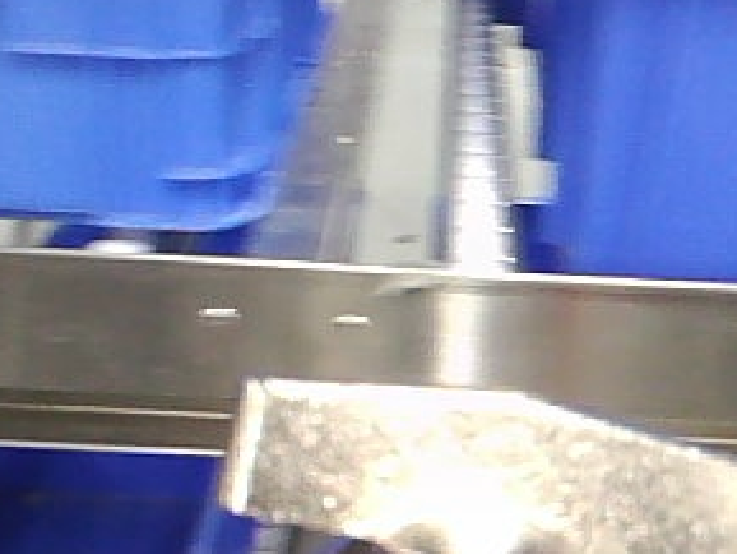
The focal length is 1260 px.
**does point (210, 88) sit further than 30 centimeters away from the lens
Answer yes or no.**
Yes.

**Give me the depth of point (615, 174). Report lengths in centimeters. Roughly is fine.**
53 centimeters.

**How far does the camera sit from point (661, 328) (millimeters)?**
543 millimeters.

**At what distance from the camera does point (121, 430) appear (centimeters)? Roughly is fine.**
58 centimeters.

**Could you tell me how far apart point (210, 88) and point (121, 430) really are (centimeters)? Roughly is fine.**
16 centimeters.

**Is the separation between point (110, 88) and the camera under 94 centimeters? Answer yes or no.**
Yes.

